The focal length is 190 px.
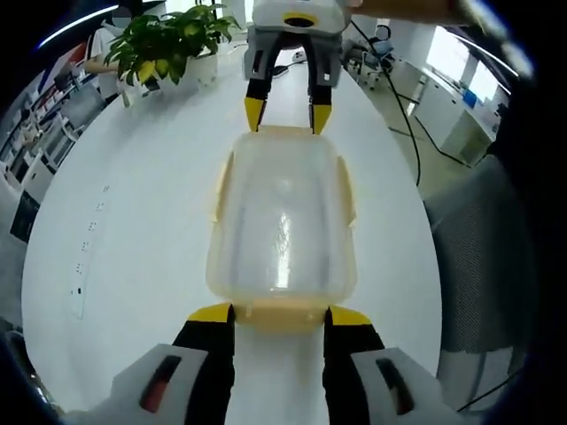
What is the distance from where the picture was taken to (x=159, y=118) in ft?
1.20

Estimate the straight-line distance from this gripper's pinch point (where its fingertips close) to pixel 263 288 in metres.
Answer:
0.04

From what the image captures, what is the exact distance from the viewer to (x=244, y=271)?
0.560ft

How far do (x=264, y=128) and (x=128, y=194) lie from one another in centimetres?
26.9

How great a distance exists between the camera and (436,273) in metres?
0.20

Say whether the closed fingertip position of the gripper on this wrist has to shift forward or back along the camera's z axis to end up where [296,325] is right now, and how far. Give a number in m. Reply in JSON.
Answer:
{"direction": "back", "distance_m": 0.019}

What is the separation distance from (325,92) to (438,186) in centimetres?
196.1

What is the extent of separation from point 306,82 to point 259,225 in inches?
19.81

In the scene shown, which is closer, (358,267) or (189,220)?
(358,267)

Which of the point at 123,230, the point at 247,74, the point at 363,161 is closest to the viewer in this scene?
the point at 247,74

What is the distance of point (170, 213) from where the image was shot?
0.24 meters

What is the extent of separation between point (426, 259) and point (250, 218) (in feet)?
0.85

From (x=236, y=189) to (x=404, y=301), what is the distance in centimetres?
25.3

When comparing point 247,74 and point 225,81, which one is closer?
point 247,74

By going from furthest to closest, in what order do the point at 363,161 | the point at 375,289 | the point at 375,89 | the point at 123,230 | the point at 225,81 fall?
1. the point at 375,89
2. the point at 225,81
3. the point at 363,161
4. the point at 123,230
5. the point at 375,289

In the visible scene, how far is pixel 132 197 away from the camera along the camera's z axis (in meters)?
0.25

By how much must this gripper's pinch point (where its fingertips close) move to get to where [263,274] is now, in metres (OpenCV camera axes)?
(-0.014, 0.002, 0.046)

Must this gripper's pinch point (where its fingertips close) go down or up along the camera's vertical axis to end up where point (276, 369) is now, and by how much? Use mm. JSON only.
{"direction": "down", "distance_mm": 110}

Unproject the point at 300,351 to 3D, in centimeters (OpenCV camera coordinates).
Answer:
(2.1, 14.1, 16.5)

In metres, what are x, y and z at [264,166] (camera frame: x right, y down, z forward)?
(-0.020, -0.062, 0.218)

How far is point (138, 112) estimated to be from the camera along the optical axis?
407 millimetres

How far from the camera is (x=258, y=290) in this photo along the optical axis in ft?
0.53

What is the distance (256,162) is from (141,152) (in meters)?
0.29

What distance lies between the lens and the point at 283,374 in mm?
151

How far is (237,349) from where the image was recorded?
0.535 feet

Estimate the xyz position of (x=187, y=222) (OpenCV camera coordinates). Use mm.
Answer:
(-126, 5, 232)

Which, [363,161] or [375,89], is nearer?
[363,161]
